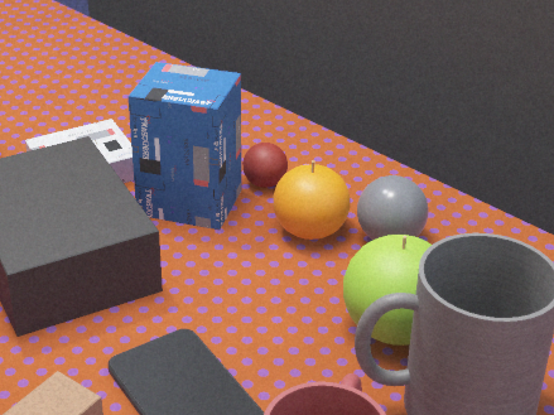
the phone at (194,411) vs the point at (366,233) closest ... The phone at (194,411)
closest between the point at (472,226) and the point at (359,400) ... The point at (359,400)
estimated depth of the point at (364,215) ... 82.1 cm
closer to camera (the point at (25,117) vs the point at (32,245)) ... The point at (32,245)
